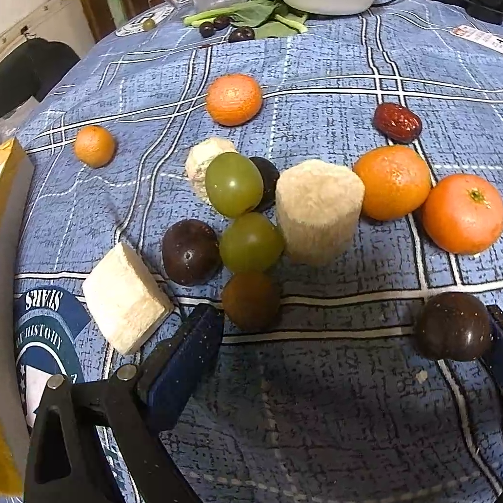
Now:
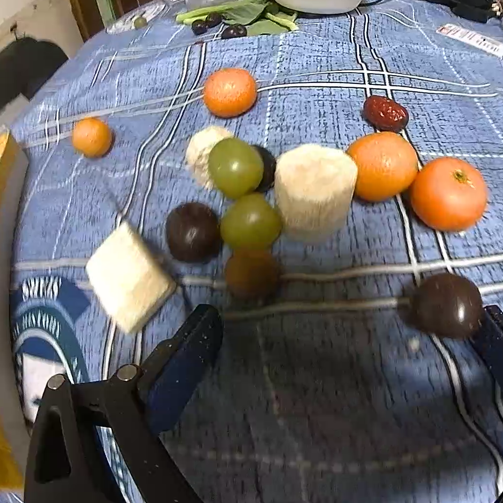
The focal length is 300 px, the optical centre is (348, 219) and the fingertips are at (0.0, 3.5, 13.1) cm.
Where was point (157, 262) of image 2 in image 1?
[155, 280]
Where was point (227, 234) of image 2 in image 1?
[225, 255]
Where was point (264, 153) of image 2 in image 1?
[266, 168]
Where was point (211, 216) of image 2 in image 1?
[209, 234]
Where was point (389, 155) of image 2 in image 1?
[399, 172]
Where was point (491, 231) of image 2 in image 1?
out of view
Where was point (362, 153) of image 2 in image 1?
[370, 169]
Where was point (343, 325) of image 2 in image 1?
[346, 353]
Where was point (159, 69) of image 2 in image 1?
[164, 74]
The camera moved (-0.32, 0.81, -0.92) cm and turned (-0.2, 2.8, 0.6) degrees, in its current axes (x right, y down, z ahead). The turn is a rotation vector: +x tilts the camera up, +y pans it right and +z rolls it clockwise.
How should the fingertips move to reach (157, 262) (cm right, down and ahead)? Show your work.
Same point in image 1: (155, 280)
Lens distortion: too large to triangulate
Estimated depth ≈ 12.1 cm
Right of the camera ≈ -9.1 cm
Down from the camera ≈ 2.0 cm
From the fingertips = (right, down, depth) − fingertips = (-9.1, 2.0, 12.1) − (0.0, 3.5, 13.1) = (-9.1, -1.5, -1.0) cm
Between the fingers? no
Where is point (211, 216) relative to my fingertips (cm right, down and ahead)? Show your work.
Same point in image 1: (209, 234)
Lens distortion: large, but it mostly cancels out here
With the camera's turn undone = (209, 234) rotated by (0.2, -2.8, -0.6) degrees = (191, 235)
Disparity in x = 191 − 211 = -20 px
Pixels from centre = 191 − 348 = -157 px
Depth = (focal length × move right − pixels from centre × move ahead) / disparity = (300 × (-0.32) − (-157) × (-0.92)) / (-20) = (-96 − 144.44) / (-20) = -240.44 / (-20) = 12.0 cm
Right of the camera ≈ -5.9 cm
Down from the camera ≈ -0.1 cm
From the fingertips = (right, down, depth) − fingertips = (-5.9, -0.1, 12.0) − (0.0, 3.5, 13.1) = (-5.9, -3.6, -1.1) cm
Between the fingers? no
